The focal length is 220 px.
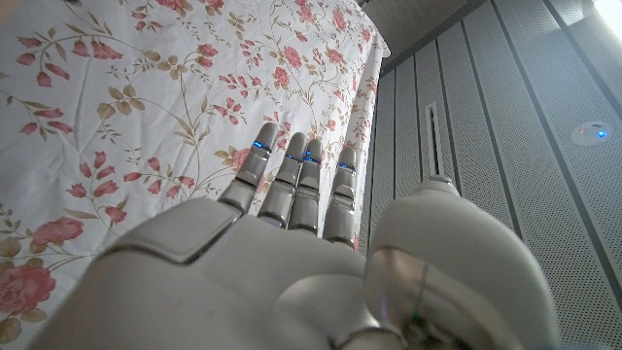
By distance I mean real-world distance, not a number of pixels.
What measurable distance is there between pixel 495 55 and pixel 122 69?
1.85m

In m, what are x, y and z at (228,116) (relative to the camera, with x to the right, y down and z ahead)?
(-0.191, -0.136, 0.479)

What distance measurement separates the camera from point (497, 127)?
1.15 m

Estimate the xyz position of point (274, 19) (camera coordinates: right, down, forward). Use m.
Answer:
(-0.119, -0.444, 0.639)

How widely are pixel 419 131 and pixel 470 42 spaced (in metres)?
0.71

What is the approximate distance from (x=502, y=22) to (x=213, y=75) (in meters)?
1.91

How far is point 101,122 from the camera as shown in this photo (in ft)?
1.11

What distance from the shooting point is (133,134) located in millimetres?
362

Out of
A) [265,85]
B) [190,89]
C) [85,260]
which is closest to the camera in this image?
[85,260]

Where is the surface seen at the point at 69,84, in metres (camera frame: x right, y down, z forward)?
(-0.368, -0.136, 0.324)

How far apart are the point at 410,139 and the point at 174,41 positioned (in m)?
1.49

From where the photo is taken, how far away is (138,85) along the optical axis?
0.38m

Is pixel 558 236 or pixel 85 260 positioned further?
pixel 558 236

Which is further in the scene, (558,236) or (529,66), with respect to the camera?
(529,66)

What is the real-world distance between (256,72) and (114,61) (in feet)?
0.90

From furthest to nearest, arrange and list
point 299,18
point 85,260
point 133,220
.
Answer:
point 299,18 > point 133,220 > point 85,260

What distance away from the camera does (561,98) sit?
1.01m

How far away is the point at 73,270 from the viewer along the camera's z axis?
28.8 centimetres

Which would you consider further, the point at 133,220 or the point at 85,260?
the point at 133,220

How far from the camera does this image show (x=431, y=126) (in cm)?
147.0

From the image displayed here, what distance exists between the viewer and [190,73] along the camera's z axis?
1.462 ft

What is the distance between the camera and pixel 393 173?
5.023 ft

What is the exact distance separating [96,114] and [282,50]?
1.510ft
